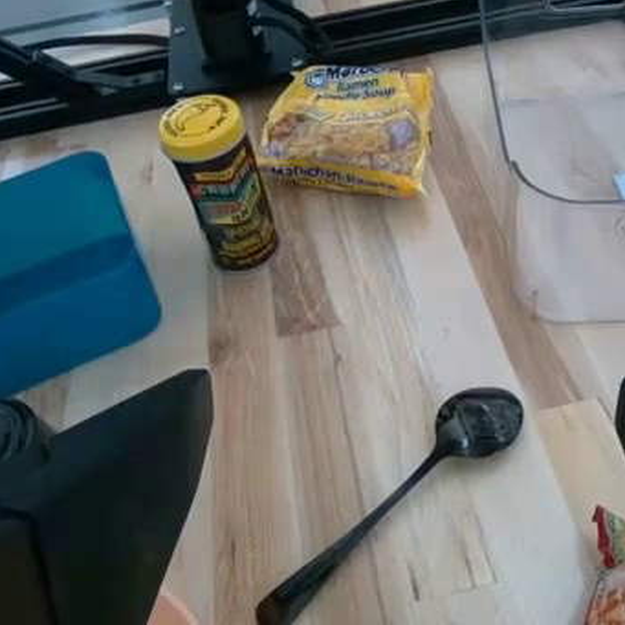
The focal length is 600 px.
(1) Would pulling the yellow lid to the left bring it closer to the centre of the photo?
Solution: No.
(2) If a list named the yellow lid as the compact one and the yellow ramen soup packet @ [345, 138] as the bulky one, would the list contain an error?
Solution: No.
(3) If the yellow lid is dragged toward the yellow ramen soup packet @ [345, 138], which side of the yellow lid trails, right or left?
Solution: Left.
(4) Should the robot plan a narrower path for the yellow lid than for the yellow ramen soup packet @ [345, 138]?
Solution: Yes.
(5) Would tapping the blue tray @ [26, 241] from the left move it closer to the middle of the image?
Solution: Yes.
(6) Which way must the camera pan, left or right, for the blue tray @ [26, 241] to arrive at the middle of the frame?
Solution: Left.
